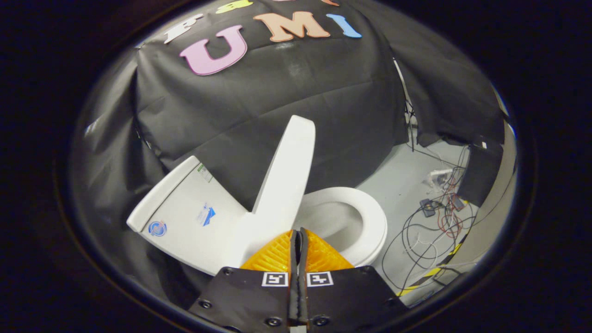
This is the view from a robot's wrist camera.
Based on this photo, what's the distance between the seat seen at (370, 222) and the tank seen at (185, 218)?
45.4 cm
What distance separates the seat seen at (370, 222) from the camera?
31.0 cm
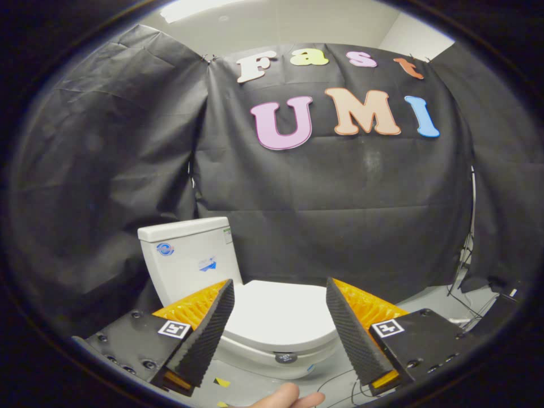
Based on this photo, what's the distance between the cistern seen at (190, 254) and the pale floor seen at (428, 297)?
129.4 cm
What distance separates the pale floor seen at (428, 297) from the camera?
67.3 cm
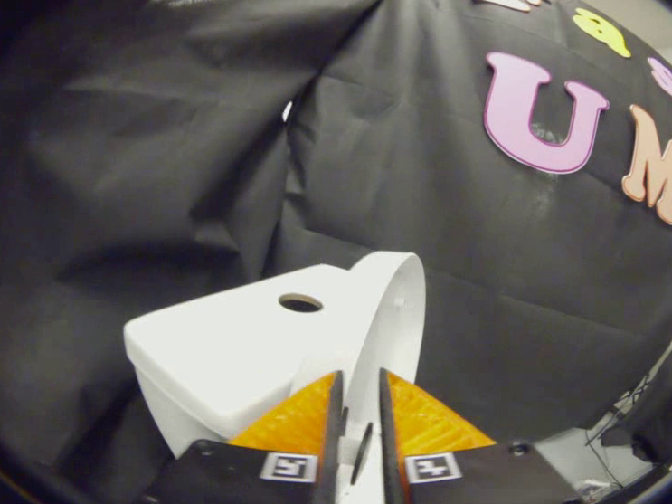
Based on this photo, what's the distance between the spot at (156, 264) and the black cloth wall seen at (146, 149)?
15.5 cm
What distance separates the spot at (507, 275) from the camera?
56.2 cm
